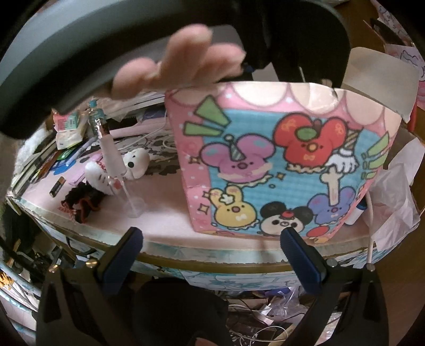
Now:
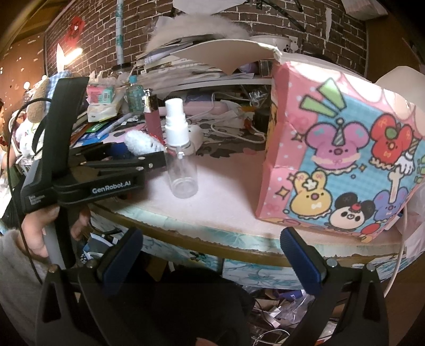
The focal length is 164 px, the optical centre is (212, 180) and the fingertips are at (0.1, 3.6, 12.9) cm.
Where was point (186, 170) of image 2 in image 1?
[132, 193]
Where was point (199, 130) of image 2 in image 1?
[144, 153]
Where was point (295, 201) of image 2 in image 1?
[218, 215]
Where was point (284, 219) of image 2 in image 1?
[216, 231]
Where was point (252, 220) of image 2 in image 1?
[192, 233]
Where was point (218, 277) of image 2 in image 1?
[186, 284]
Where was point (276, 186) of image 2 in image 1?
[196, 204]
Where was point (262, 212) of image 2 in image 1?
[196, 226]
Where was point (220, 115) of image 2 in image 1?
[173, 130]
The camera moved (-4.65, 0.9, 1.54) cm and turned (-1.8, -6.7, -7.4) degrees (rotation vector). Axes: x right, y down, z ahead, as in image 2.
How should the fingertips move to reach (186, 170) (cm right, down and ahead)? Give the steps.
Same point in image 1: (132, 193)
Lens distortion: too large to triangulate
Estimated depth ≈ 15.2 cm
Right of the camera = (x - centre x) * depth / focal length = (186 - 212) * 15.2 / 164 = -2.4 cm
Down from the camera = (y - centre y) * depth / focal length = (170 - 180) * 15.2 / 164 = -0.9 cm
From the fingertips = (right, down, depth) - fingertips = (-2.4, -0.9, 15.2) - (0.1, 3.6, 12.9) = (-2.5, -4.5, 2.3) cm
Between the fingers? no
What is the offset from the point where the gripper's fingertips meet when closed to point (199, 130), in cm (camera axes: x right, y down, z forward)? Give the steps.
Same point in image 1: (144, 153)
Lens distortion: too large to triangulate
Estimated depth ≈ 23.5 cm
Right of the camera = (x - centre x) * depth / focal length = (199 - 212) * 23.5 / 164 = -1.9 cm
Down from the camera = (y - centre y) * depth / focal length = (130 - 180) * 23.5 / 164 = -7.2 cm
From the fingertips = (right, down, depth) - fingertips = (-1.9, -7.2, 23.5) - (0.1, 3.6, 12.9) = (-2.0, -10.8, 10.6) cm
Between the fingers? no
